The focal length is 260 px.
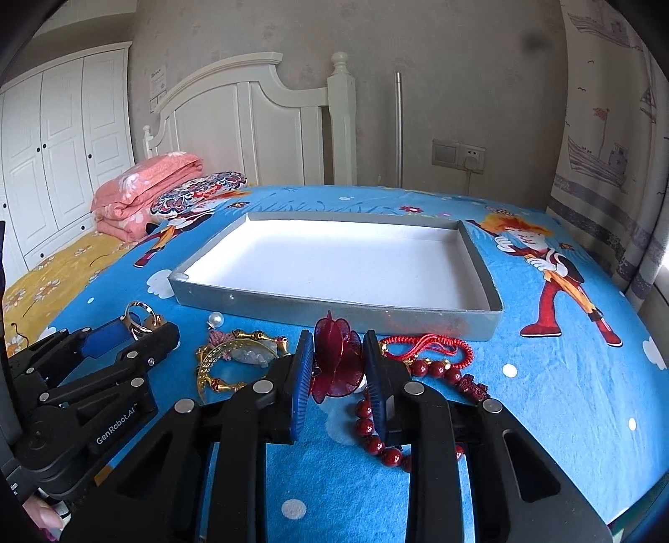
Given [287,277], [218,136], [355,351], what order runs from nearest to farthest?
1. [355,351]
2. [287,277]
3. [218,136]

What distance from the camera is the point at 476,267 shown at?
222mm

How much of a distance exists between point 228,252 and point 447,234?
272 mm

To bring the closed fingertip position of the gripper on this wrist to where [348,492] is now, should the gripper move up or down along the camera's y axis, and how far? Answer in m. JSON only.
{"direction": "down", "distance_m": 0.073}

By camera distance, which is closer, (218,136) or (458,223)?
(458,223)

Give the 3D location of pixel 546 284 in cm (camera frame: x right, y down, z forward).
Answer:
(24.4, 0.9, 22.7)

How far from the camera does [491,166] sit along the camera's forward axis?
0.652 metres

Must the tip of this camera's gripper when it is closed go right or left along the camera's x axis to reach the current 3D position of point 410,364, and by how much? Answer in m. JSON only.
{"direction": "right", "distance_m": 0.047}

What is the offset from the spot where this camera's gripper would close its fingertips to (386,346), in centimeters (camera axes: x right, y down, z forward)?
(3.3, 1.2, 4.1)

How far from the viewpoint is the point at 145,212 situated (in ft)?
2.815

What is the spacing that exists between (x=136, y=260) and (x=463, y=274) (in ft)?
1.502

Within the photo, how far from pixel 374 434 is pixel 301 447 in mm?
41

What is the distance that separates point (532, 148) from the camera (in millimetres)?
552

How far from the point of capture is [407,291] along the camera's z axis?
0.229m

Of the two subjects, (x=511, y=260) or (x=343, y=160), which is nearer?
(x=511, y=260)

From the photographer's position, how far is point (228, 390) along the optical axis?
5.82 inches

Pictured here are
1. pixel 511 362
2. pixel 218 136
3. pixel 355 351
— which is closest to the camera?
pixel 355 351

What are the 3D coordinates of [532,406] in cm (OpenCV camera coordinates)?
(13.2, 8.8, 11.9)

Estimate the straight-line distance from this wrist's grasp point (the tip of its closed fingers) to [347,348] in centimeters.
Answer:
1.6

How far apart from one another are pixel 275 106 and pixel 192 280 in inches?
33.99

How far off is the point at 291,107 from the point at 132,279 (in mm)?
816

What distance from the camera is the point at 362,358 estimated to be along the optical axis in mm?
115

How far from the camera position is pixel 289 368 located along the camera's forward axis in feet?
0.299

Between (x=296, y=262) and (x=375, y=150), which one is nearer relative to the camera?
(x=296, y=262)

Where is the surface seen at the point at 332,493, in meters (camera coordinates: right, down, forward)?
(-0.002, 0.111, 0.097)

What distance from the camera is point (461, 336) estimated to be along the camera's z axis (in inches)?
6.82

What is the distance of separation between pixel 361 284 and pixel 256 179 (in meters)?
0.964
